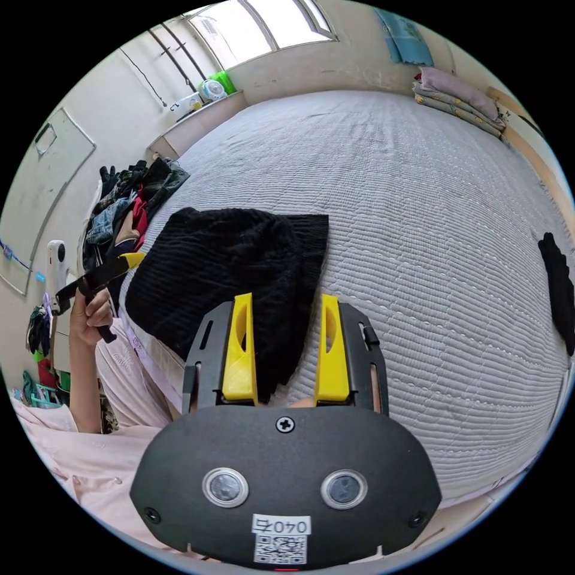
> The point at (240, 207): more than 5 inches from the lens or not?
Yes
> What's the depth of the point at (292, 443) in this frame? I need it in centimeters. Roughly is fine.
Approx. 4 centimeters
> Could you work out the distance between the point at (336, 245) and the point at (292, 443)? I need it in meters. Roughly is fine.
Approx. 0.18 meters
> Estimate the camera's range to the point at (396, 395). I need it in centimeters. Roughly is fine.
Approx. 11 centimeters
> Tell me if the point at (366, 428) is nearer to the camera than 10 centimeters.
Yes
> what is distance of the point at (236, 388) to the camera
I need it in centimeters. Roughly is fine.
Approx. 6 centimeters
